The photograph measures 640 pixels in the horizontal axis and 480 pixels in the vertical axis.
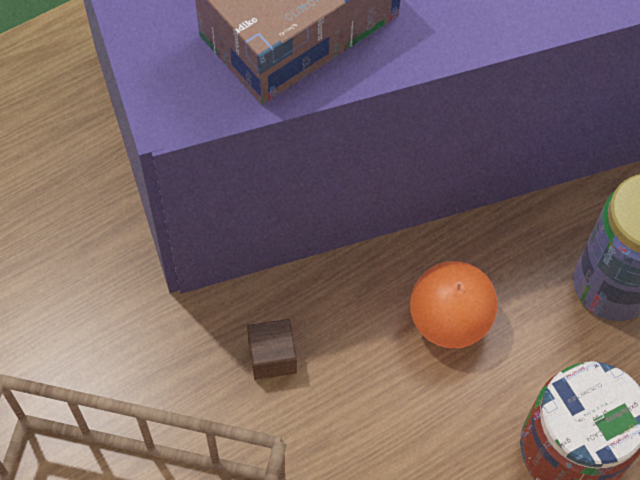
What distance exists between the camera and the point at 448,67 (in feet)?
3.038

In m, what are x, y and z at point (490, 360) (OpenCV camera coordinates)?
(0.144, 0.102, 1.080)

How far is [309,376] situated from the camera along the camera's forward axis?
1.071m

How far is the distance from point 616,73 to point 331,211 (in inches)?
9.98

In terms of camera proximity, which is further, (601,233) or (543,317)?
(543,317)

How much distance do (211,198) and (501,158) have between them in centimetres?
25.8

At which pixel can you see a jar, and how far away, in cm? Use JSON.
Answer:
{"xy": [583, 425], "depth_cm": 95.8}

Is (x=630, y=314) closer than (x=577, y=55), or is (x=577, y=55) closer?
(x=577, y=55)

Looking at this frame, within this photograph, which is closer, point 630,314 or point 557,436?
point 557,436

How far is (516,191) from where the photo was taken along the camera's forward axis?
3.742ft

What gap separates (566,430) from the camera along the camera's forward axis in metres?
0.956

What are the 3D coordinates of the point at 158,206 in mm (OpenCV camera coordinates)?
(-122, -25, 962)

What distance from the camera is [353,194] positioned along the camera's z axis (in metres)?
1.041

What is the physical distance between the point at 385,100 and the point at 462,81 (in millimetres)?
60

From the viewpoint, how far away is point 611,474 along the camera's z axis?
96.5cm

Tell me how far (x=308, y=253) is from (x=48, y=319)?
23.0 centimetres

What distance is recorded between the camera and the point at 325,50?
0.909 meters

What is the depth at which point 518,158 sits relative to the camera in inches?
42.59
